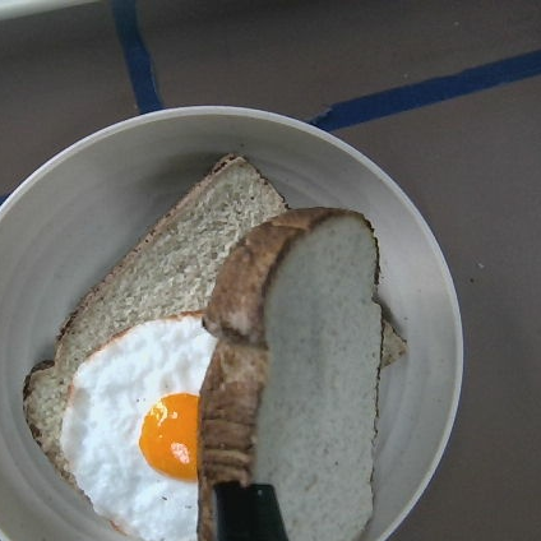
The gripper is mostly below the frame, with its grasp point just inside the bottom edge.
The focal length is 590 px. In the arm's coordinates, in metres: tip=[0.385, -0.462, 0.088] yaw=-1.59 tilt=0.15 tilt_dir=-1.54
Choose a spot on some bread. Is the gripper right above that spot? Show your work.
Bread: pixel (289, 396)
Spot straight below the gripper: (195, 420)
Gap right in the image ≈ 0.013 m
Gap up in the image ≈ 0.032 m
Image right, in the arm's axes = (cos(yaw), sin(yaw)) = (cos(-1.59), sin(-1.59)) = (-0.019, -1.000)
Image up, in the arm's axes = (-sin(yaw), cos(yaw)) = (1.000, -0.019)
Move = gap right * image right + gap up * image up = 0.013 * (-0.019, -1.000) + 0.032 * (1.000, -0.019) = (0.032, -0.014) m
Target = tip + move = (0.385, -0.462) + (0.032, -0.014) = (0.417, -0.476) m
Length of the move = sqrt(0.032^2 + (-0.014)^2) = 0.035 m
Lined up (within 0.02 m)? 0.035 >= 0.02, so no
